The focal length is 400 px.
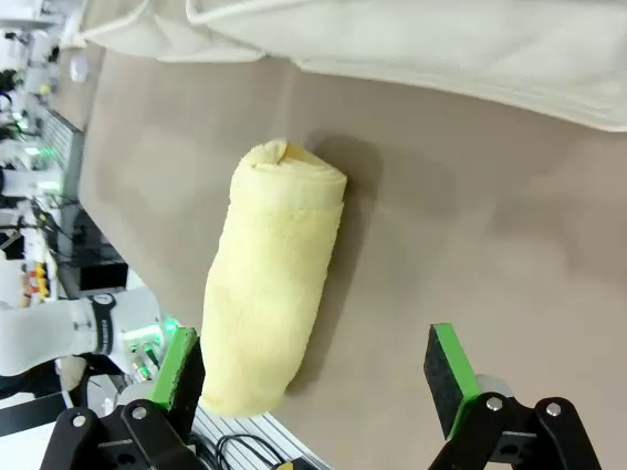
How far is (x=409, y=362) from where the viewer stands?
0.863 feet

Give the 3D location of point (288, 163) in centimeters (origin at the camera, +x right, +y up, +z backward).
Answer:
(-1.8, 5.1, -28.0)

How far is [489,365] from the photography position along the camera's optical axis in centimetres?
22.5

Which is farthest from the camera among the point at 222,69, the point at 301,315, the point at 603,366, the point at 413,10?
the point at 222,69

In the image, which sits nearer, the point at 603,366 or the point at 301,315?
the point at 603,366

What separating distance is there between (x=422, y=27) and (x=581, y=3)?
0.073 metres

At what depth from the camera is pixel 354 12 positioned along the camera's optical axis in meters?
0.159

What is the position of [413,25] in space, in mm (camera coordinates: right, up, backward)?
(42, 90, -153)

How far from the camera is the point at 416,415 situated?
0.848ft

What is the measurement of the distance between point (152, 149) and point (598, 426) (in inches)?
22.80

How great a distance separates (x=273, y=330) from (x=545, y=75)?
0.765 feet

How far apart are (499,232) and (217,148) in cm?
30.2

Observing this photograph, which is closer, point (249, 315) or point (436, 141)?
point (436, 141)

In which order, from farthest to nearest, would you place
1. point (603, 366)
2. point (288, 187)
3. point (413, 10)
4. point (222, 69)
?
point (222, 69), point (288, 187), point (603, 366), point (413, 10)

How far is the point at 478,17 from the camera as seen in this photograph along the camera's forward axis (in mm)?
124

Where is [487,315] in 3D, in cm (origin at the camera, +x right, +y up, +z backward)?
(10.6, -4.9, -22.8)

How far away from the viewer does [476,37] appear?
14.0 cm

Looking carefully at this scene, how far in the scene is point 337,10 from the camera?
0.528ft

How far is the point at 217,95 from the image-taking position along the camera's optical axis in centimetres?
42.0

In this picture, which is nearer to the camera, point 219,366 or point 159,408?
point 159,408

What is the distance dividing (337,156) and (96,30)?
0.304 m

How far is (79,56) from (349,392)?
5.934ft

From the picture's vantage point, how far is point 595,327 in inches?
7.17
